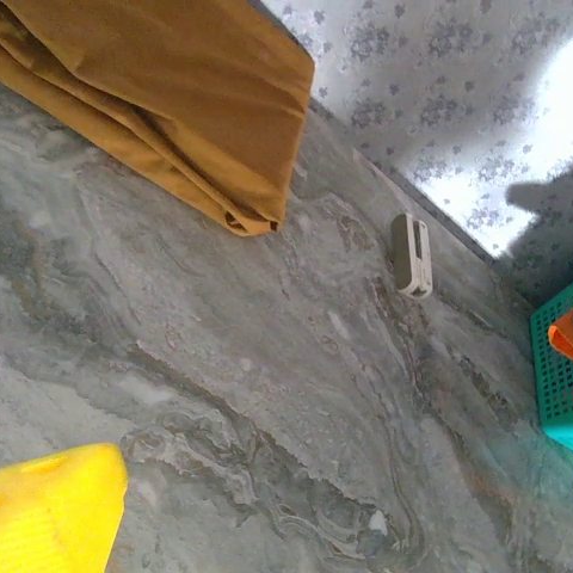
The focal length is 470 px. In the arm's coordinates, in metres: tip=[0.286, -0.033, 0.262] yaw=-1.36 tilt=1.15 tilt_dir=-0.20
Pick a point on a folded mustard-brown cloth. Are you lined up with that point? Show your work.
Folded mustard-brown cloth: at (159, 96)
Where the gripper would land if it went straight down: (52, 528)
Error right in the image ≈ -0.022 m (as if seen from straight overhead; perspective puts the point's pixel right of the landing spot)
Error up in the image ≈ 0.301 m
Image right, in the arm's axes = (cos(yaw), sin(yaw)) = (cos(-1.36), sin(-1.36)) = (0.209, -0.978)
Image up, in the arm's axes = (-sin(yaw), cos(yaw)) = (0.978, 0.209)
Move = error right × image right + error up × image up = -0.022 × (0.209, -0.978) + 0.301 × (0.978, 0.209) = (0.290, 0.084) m
Goal = tip + move = (0.286, -0.033) + (0.290, 0.084) = (0.576, 0.051) m
Distance to move = √(0.290² + 0.084²) = 0.302 m
Lined up (within 0.02 m)? 0.302 ≥ 0.02, so no
